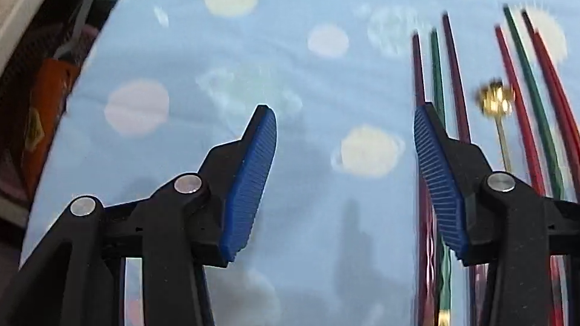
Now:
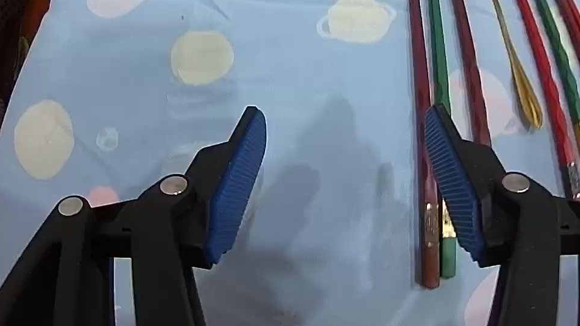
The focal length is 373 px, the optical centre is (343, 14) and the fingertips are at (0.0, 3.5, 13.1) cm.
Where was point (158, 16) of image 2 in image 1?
[177, 140]
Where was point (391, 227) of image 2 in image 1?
out of view
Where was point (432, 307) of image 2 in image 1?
out of view
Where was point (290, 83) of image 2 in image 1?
[306, 213]
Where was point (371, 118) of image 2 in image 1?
[378, 249]
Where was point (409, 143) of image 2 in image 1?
[412, 270]
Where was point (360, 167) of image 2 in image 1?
[368, 290]
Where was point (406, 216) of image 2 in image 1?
out of view
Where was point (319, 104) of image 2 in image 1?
[332, 235]
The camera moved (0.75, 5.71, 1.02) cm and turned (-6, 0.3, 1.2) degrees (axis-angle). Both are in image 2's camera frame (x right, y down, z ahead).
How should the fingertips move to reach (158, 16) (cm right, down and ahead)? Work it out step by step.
In image 1: (177, 140)
Lens distortion: too large to triangulate
Depth ≈ 20.1 cm
Right of the camera ≈ -10.9 cm
Down from the camera ≈ 0.1 cm
From the fingertips = (right, down, depth) - fingertips = (-10.9, 0.1, 20.1) - (0.0, 3.5, 13.1) = (-10.9, -3.4, 7.0) cm
If I closed now, would that point be between the fingertips? no
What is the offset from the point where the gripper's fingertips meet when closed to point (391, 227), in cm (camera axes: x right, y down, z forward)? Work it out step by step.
In image 1: out of view, so can't triangulate
Depth ≈ 14.4 cm
Right of the camera ≈ 2.1 cm
Down from the camera ≈ 9.4 cm
From the fingertips = (right, down, depth) - fingertips = (2.1, 9.4, 14.4) - (0.0, 3.5, 13.1) = (2.1, 5.9, 1.3) cm
If I closed now, would that point be between the fingertips? no
